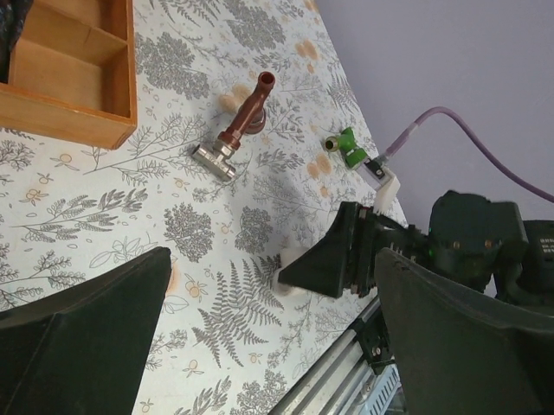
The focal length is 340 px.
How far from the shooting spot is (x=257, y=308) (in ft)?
1.25

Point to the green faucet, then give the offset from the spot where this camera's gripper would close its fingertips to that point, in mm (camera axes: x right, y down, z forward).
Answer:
[349, 149], offset (134, -135, 473)

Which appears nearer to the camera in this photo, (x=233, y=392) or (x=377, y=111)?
(x=233, y=392)

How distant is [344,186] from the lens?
60.7 cm

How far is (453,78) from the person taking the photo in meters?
0.69

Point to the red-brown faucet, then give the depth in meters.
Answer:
(238, 130), 0.387 meters

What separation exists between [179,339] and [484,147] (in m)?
0.67

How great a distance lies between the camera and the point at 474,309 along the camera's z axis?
81 millimetres

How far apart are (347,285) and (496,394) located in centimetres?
28.9

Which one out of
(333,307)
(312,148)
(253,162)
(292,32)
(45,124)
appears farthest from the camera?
(292,32)

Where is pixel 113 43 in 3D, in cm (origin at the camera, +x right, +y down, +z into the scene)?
(-14.9, -15.2, 30.1)

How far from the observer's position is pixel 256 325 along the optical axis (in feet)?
1.23

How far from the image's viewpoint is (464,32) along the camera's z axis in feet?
2.16

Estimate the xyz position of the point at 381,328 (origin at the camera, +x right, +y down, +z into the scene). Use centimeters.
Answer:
(16.2, 18.6, 53.1)

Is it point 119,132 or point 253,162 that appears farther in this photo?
point 253,162

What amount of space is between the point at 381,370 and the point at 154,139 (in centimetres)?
45.0

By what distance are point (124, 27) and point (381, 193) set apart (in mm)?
304

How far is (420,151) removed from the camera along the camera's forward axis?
0.76 metres

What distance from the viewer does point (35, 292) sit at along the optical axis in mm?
241
